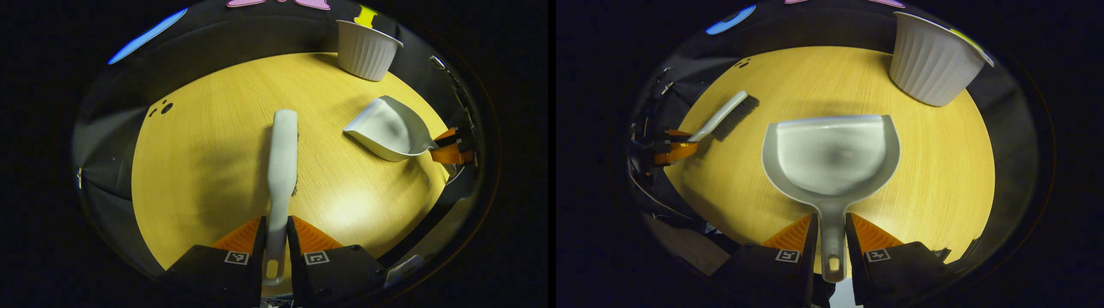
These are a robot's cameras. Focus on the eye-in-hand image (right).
Which object, pixel (748, 85) or the dustpan at (832, 156), has more distance to the camera? Answer in JSON.
Answer:
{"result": "pixel (748, 85)"}
Please give distance of pixel (909, 120) from the desktop at (941, 171). I need it in centimetres. Answer in JSON.
Answer:
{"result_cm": 12.9}
Need the camera-distance difference: pixel (732, 232) minus pixel (783, 253). I need it in centimetres. Answer in JSON.
Answer:
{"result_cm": 12.4}
i need the depth for the desktop at (941, 171)
I need it in centimetres. Answer in JSON.
Answer:
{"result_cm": 19.3}
Pixel (917, 206) — depth (centimetres)? Answer in JSON.
Answer:
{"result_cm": 18.1}
Checking: how far is pixel (748, 85) from the dustpan at (832, 156) (centimetres)? Answer in JSON.
Answer:
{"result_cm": 37.1}
Pixel (909, 120) is how far from the camera (centimetres)? Answer in JSON.
Answer:
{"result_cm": 23.0}
